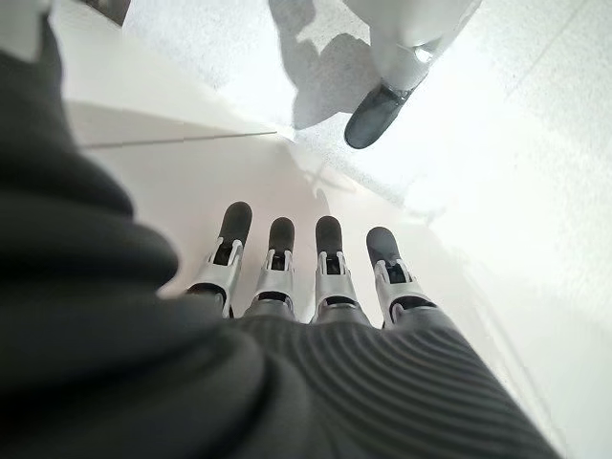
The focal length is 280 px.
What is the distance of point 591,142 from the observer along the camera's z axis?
18.19 inches

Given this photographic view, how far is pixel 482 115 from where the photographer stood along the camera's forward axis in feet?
1.61

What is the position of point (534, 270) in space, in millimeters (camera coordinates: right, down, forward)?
(492, 71, 548)

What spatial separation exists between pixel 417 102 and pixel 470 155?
0.14 meters

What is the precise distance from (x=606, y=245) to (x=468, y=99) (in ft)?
1.22

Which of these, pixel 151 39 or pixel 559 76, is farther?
pixel 151 39

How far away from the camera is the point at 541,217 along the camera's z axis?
517mm

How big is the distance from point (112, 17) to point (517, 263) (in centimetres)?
92.5

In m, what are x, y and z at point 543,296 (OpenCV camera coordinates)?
(0.522, 0.126, 0.559)

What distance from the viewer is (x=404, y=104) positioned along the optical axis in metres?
0.51

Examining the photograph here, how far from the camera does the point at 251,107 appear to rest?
0.56m

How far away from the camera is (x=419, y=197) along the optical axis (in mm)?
559

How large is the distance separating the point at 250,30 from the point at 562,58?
1.697 feet

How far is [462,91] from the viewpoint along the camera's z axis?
487 millimetres

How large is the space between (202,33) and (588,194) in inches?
29.70

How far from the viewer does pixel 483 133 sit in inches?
19.64

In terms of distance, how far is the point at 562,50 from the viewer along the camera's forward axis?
43.4 cm

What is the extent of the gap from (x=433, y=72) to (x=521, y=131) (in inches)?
7.17

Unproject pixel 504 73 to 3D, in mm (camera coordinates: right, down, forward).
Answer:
(370, -265, 464)
